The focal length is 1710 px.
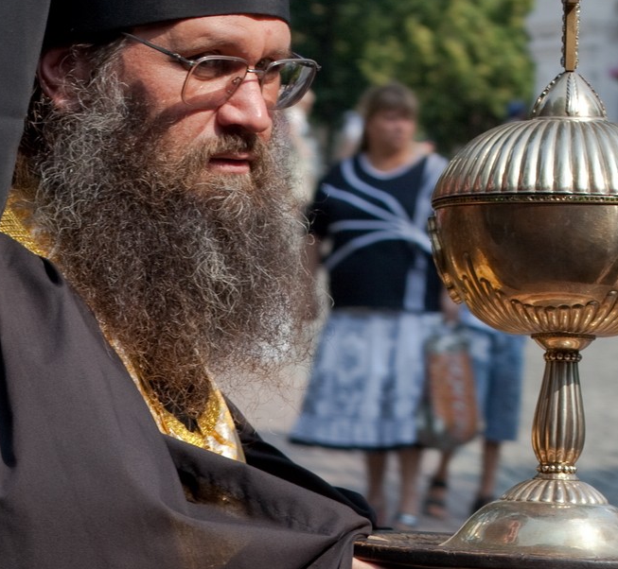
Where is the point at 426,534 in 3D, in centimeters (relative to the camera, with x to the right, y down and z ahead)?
(18, 38, 263)

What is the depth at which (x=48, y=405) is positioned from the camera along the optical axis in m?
2.21

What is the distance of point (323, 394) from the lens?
793cm

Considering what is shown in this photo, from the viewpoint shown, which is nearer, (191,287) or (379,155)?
(191,287)

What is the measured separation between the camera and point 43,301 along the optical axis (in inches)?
91.2

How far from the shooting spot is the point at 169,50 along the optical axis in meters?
2.69

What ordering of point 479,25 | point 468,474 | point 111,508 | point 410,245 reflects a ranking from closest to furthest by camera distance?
point 111,508 < point 410,245 < point 468,474 < point 479,25

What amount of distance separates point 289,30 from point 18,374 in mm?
914

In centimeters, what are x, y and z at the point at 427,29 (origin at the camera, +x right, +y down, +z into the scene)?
(239, -516, 3436)

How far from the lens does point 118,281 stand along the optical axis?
2655 mm

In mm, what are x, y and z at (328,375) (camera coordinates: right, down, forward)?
(92, 420, 7876)

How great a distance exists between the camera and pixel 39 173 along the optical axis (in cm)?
272

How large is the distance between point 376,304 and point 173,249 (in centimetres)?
510

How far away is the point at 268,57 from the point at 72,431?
0.81 meters

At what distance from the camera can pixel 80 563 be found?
7.12 feet

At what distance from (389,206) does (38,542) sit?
18.5 ft

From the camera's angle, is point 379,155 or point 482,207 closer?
point 482,207

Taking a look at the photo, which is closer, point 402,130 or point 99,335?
point 99,335

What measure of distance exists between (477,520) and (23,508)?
657 millimetres

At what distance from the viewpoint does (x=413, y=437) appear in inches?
306

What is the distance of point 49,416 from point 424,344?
5.66 m

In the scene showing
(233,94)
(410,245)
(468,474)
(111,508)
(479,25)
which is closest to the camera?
(111,508)

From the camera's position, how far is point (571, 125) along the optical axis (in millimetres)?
2390
